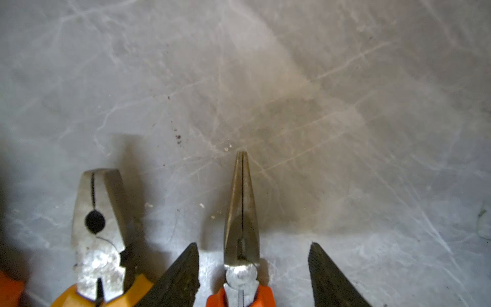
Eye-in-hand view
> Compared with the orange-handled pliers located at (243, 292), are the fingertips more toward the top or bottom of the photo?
top
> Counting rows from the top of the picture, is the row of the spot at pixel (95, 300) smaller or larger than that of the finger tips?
larger
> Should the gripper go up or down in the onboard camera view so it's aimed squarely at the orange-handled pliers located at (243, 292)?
down
